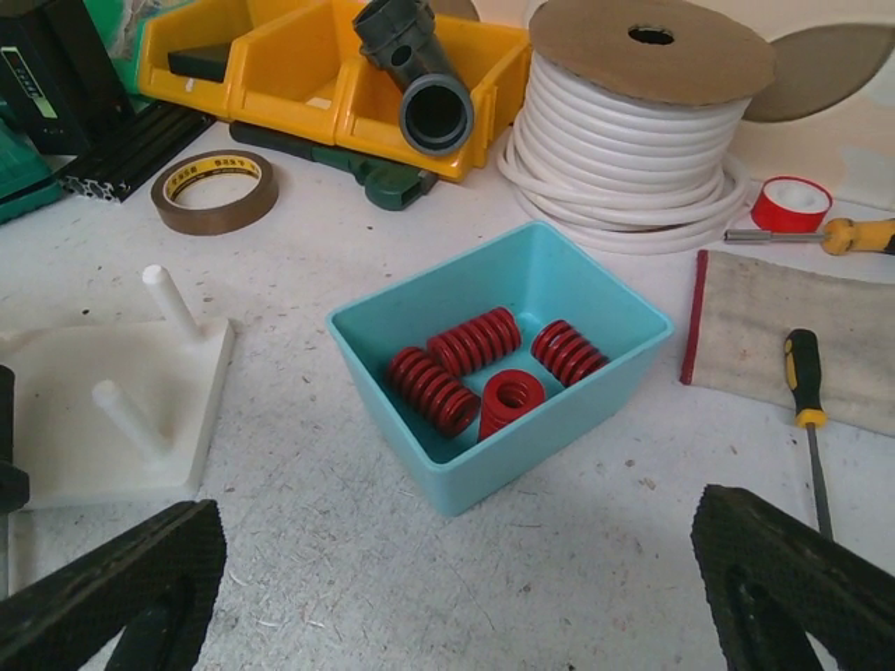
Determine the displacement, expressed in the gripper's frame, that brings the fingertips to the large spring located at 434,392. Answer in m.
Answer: Left 0.01 m, down 0.09 m, forward 0.18 m.
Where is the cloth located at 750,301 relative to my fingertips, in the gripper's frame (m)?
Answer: Right 0.20 m, down 0.07 m, forward 0.26 m.
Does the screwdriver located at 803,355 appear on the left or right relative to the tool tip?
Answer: Right.
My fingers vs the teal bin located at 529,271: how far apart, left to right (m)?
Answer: Right 0.05 m.
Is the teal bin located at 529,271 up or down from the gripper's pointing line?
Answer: Down.
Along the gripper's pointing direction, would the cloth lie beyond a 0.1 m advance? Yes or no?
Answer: Yes.
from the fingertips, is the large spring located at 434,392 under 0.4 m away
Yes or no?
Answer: Yes.
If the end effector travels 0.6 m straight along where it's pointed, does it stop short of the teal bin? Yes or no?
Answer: No.
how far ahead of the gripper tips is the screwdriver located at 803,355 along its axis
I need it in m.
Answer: Around 0.20 m.
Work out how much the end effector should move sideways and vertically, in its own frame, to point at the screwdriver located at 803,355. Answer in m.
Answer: Right 0.20 m, down 0.08 m.
